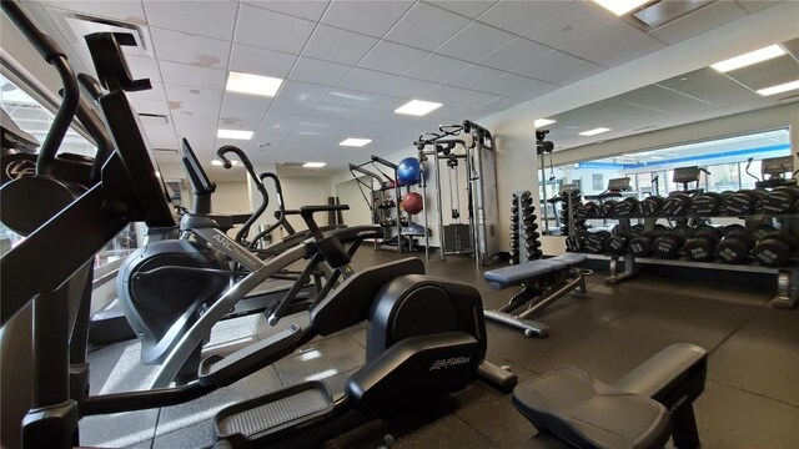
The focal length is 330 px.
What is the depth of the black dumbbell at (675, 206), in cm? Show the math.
Edge pixels: (663, 205), (691, 205)
Physical size ≈ 30.4 cm
Size in the image = 691 - 663 = 28 px
Distance = focal length × physical size / size in the image = 330 × 30.4 / 28 = 358.3 cm
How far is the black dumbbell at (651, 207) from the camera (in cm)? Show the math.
Edge pixels: (638, 206), (664, 206)
Physical size ≈ 29.9 cm
Size in the image = 664 - 638 = 26 px
Distance = focal length × physical size / size in the image = 330 × 29.9 / 26 = 379.5 cm
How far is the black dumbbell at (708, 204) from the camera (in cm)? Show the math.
Edge pixels: (691, 204), (721, 204)
Physical size ≈ 30.9 cm
Size in the image = 721 - 691 = 30 px
Distance = focal length × physical size / size in the image = 330 × 30.9 / 30 = 339.9 cm
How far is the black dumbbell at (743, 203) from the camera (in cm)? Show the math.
Edge pixels: (724, 198), (762, 198)
Physical size ≈ 37.0 cm
Size in the image = 762 - 724 = 38 px
Distance = focal length × physical size / size in the image = 330 × 37.0 / 38 = 321.3 cm
